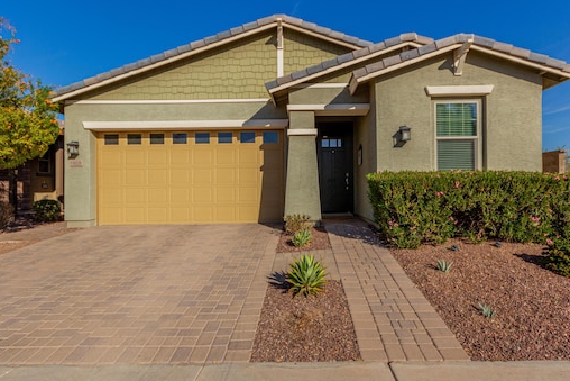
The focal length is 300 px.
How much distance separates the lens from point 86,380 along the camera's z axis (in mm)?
2714

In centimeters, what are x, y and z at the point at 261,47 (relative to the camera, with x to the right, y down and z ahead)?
(-69, -446, 941)

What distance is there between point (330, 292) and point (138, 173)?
7.64m

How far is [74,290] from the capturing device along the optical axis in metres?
4.67

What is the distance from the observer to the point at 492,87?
6561 mm

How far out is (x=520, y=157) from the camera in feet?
21.6

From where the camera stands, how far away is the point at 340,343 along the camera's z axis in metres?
3.07

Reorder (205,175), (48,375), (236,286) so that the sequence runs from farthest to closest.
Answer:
1. (205,175)
2. (236,286)
3. (48,375)

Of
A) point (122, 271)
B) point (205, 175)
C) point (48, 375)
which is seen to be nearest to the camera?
point (48, 375)

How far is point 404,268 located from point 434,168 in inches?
122

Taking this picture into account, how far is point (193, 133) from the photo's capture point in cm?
936

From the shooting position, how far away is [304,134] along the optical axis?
777 cm

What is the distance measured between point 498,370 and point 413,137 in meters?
5.13

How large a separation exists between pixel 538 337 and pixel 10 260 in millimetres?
8623

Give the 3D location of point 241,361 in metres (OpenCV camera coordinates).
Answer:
(-0.40, 1.61, 2.89)

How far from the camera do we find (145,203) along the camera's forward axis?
944 centimetres

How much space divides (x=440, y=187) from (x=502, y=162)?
257cm

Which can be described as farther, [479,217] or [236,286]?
[479,217]

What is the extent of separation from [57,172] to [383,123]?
37.4 ft

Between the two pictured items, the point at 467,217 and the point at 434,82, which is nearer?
the point at 467,217

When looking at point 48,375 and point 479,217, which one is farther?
point 479,217

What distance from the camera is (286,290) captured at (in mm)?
4236

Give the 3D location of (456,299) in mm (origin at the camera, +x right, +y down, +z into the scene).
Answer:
(2182, 1379, 3739)
